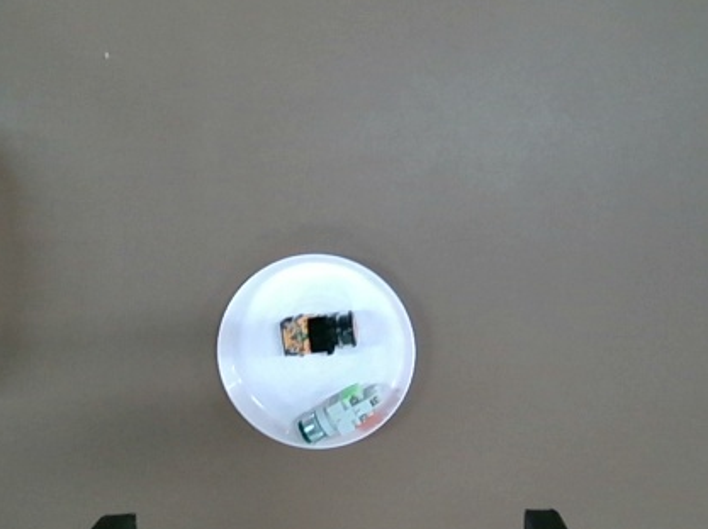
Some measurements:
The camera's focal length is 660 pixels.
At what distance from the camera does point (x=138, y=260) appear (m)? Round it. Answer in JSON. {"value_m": 0.63}
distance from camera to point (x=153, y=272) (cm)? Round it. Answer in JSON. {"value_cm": 63}
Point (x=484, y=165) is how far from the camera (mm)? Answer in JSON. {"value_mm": 608}
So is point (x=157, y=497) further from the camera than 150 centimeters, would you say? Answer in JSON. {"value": false}
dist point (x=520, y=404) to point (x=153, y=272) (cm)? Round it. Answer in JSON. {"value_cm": 37}
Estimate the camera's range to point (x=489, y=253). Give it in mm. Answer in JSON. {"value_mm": 614}
